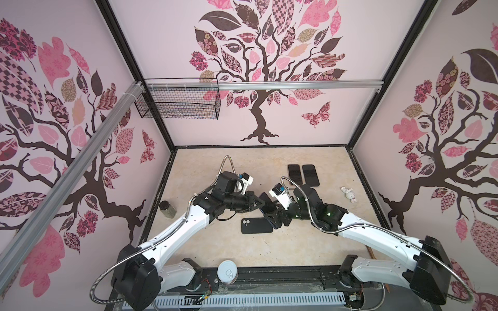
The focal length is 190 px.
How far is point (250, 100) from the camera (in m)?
1.044
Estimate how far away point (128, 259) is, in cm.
39.4
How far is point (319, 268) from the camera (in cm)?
78.2
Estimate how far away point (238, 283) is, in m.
0.749
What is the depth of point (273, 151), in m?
1.232
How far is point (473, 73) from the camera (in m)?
0.581
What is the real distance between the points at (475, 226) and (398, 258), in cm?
36.3
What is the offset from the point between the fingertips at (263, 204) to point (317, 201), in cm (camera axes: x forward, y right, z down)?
-15.5, 16.6, -4.1
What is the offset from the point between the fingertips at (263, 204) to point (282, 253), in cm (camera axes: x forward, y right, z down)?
7.6, 8.8, 23.5
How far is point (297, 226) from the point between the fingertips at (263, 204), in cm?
26.7
